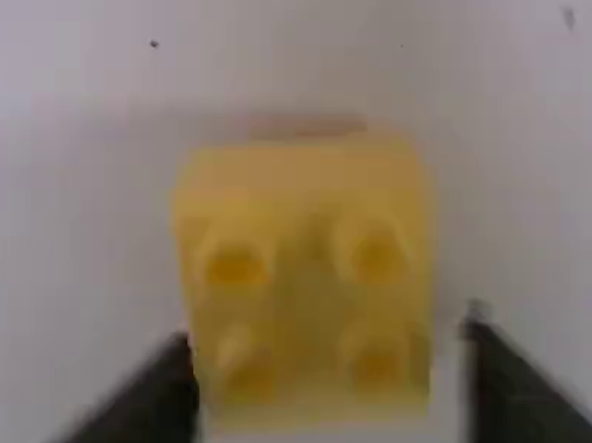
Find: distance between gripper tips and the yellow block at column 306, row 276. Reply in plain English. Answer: Straight-line range from the fingertips to the yellow block at column 306, row 276: 3.0 centimeters.
